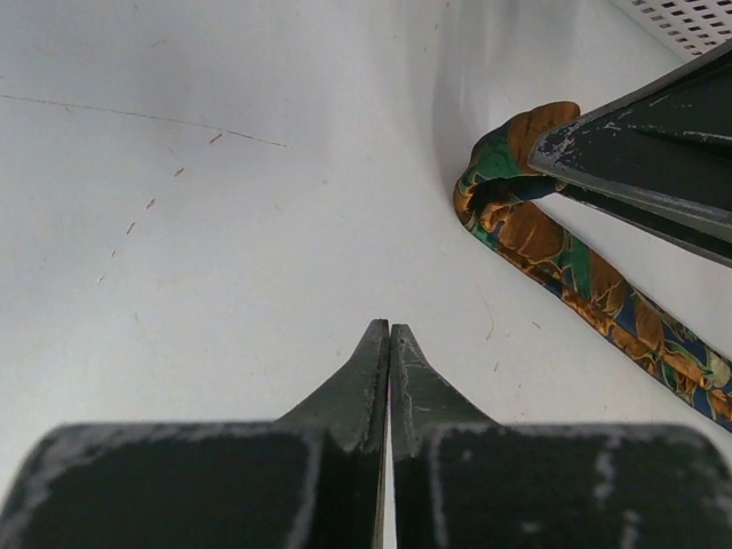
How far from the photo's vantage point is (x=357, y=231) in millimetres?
221

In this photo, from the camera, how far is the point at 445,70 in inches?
9.76

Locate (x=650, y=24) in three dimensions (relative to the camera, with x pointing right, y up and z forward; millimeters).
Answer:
(191, 168, 316)

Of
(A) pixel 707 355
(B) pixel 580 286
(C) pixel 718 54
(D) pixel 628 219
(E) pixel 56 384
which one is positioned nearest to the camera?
(C) pixel 718 54

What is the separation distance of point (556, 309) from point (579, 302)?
0.01 meters

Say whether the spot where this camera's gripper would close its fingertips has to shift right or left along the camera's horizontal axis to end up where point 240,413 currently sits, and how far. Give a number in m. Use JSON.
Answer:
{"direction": "left", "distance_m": 0.056}

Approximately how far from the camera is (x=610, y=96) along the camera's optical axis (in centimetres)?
31.5

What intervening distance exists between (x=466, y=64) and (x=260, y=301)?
163 millimetres

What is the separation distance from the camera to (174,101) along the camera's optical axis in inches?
7.32

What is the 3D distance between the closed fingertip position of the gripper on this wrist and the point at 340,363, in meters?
0.07

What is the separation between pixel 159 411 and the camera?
0.18 meters

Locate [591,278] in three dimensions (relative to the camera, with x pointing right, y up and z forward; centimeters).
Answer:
(13.1, -0.2, 27.7)

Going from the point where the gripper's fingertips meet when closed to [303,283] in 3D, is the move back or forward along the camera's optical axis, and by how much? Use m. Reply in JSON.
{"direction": "forward", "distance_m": 0.059}

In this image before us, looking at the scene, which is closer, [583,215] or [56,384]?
[56,384]

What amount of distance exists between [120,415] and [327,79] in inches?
6.15

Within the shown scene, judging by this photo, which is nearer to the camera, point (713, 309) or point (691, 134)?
point (691, 134)

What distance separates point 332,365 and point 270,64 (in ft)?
0.42

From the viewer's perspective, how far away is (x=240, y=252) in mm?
196

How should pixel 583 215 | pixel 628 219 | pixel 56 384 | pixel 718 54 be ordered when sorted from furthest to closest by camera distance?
pixel 583 215, pixel 628 219, pixel 56 384, pixel 718 54

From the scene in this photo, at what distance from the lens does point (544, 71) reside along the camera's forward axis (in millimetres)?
284

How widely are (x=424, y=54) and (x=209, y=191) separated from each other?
0.13 m

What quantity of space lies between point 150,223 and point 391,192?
4.11 inches

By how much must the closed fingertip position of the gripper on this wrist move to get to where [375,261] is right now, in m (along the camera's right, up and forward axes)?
(-0.002, 0.024, 0.076)

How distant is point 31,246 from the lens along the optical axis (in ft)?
0.54

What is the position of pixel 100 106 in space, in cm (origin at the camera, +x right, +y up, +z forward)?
(-9.1, 5.8, 17.4)

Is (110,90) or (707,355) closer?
(110,90)

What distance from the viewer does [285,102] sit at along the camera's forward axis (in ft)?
0.68
